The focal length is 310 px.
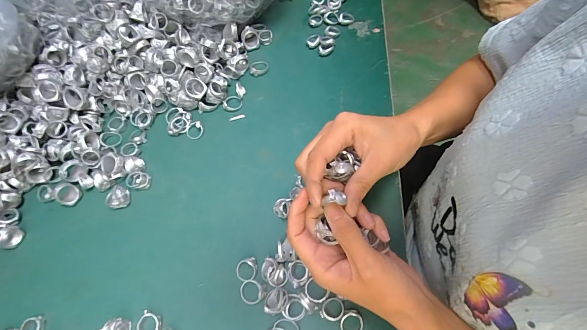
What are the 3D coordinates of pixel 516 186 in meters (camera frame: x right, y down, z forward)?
(0.153, 0.015, 0.213)

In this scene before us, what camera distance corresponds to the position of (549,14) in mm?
235

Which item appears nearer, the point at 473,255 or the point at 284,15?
the point at 473,255

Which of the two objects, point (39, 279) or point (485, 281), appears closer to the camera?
point (485, 281)

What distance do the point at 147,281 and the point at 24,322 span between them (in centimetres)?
12.2

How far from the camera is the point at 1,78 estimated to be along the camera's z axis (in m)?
0.377

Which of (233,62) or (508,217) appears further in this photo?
(233,62)

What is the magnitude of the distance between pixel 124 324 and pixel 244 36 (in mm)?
384

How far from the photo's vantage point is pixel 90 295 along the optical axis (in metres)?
0.337

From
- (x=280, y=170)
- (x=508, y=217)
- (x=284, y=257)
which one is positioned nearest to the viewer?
(x=508, y=217)

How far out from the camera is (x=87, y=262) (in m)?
0.354

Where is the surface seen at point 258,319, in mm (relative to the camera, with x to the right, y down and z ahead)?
(-35, 154, 311)

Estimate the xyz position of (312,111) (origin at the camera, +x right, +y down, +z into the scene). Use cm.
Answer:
(2.5, -7.1, 41.4)

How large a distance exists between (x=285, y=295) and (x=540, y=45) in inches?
11.67

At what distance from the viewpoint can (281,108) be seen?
0.420 metres

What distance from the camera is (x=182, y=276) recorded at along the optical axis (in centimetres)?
33.7

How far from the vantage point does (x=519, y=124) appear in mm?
218

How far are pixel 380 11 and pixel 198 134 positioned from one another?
1.065 feet

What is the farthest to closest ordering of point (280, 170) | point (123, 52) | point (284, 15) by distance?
1. point (284, 15)
2. point (123, 52)
3. point (280, 170)

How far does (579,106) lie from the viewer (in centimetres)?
18.5

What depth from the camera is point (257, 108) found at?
0.421 m

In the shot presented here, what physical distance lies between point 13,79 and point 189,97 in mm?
216

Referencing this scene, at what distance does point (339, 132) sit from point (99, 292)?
308 millimetres
